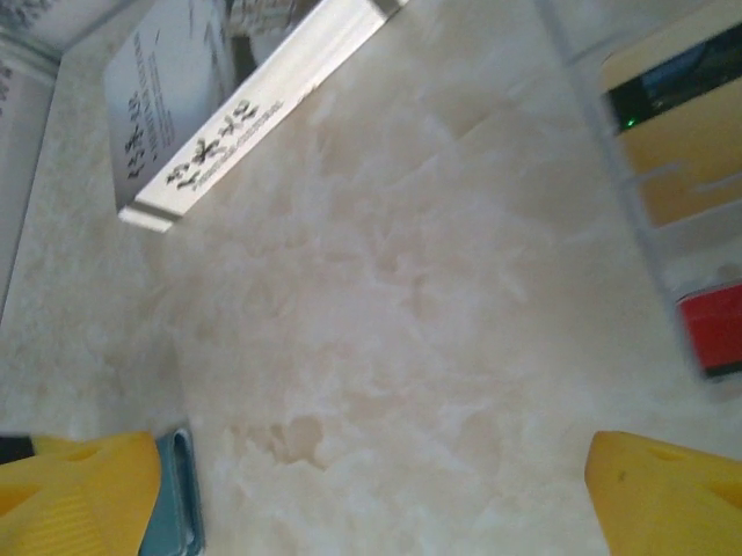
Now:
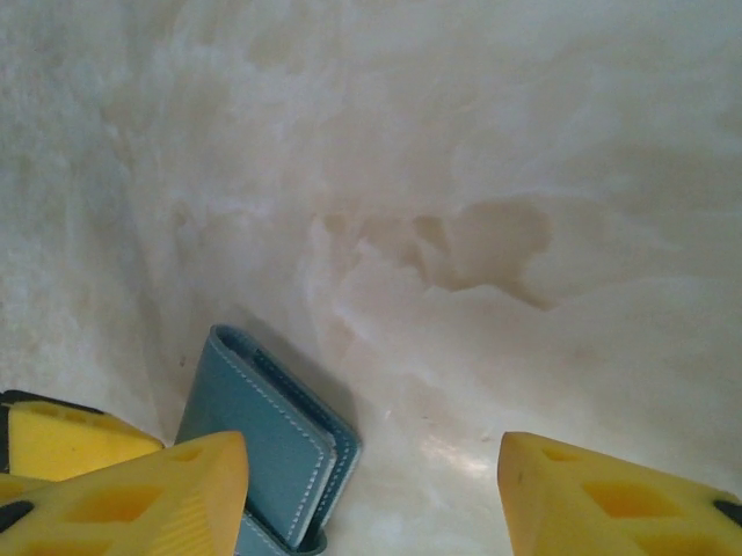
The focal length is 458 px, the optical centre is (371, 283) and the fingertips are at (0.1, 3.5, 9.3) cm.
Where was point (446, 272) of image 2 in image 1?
[285, 454]
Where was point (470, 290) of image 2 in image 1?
[295, 463]
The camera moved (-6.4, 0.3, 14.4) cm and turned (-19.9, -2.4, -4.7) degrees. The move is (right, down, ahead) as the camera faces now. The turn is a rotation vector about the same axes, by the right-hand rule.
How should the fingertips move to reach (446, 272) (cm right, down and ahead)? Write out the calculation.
Same point in image 1: (285, 454)
Lens distortion: small
With the camera's turn undone = (285, 454) rotated by (19.9, 2.4, 4.7) degrees = (303, 281)
Disparity in x = 303 - 446 = -143 px
Pixels from centre = 303 - 371 = -68 px
Depth = (focal length · move right - pixels from centre · move ahead) / disparity = (458 · (-6.4) - (-68) · 14.4) / (-143) = (-2931.2 - (-979.2)) / (-143) = -1952 / (-143) = 13.7 cm
Right of the camera = (x - centre x) · depth / focal length = (446 - 371) · 13.7 / 458 = 2.2 cm
Down from the camera = (y - centre y) · depth / focal length = (272 - 283) · 13.7 / 458 = -0.3 cm
From the fingertips = (right, down, depth) - fingertips = (2.2, -0.3, 13.7) - (0.1, 3.5, 9.3) = (2.1, -3.8, 4.4) cm
Would the fingertips close on that exact spot? no
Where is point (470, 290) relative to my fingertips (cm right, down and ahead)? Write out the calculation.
Same point in image 1: (295, 463)
Lens distortion: small
With the camera's turn undone = (295, 463) rotated by (19.9, 2.4, 4.7) degrees = (312, 290)
Disparity in x = 312 - 470 = -158 px
Pixels from centre = 312 - 371 = -59 px
Depth = (focal length · move right - pixels from centre · move ahead) / disparity = (458 · (-6.4) - (-59) · 14.4) / (-158) = (-2931.2 - (-849.6)) / (-158) = -2081.6 / (-158) = 13.2 cm
Right of the camera = (x - centre x) · depth / focal length = (470 - 371) · 13.2 / 458 = 2.9 cm
Down from the camera = (y - centre y) · depth / focal length = (290 - 283) · 13.2 / 458 = 0.2 cm
From the fingertips = (right, down, depth) - fingertips = (2.9, 0.2, 13.2) - (0.1, 3.5, 9.3) = (2.8, -3.3, 3.9) cm
Would the fingertips close on that exact spot? no
